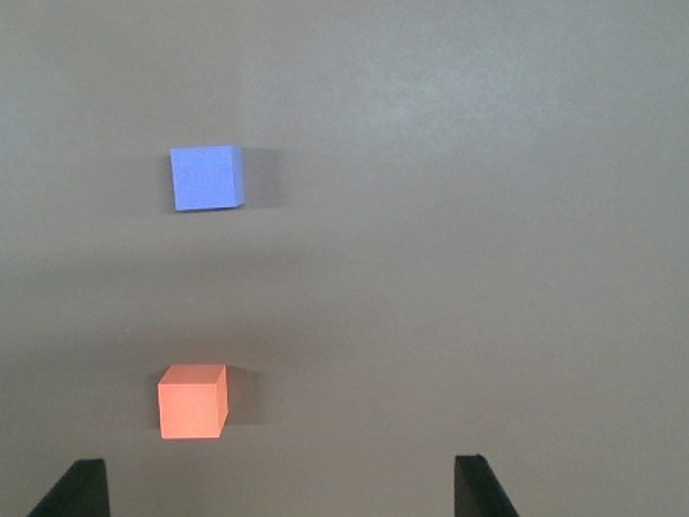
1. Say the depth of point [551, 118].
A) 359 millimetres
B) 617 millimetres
B
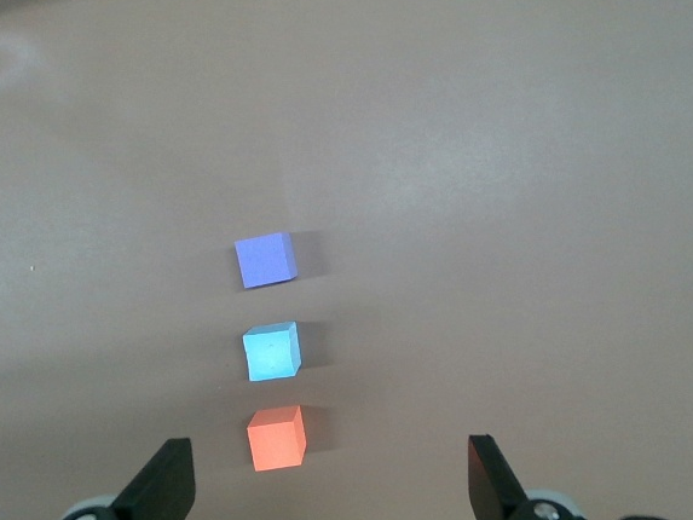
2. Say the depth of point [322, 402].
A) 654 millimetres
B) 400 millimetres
A
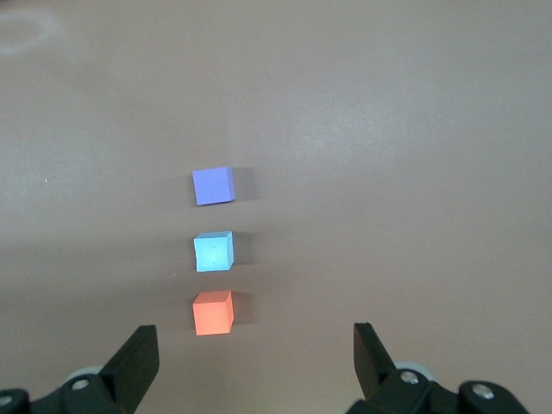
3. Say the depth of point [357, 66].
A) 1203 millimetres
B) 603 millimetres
B
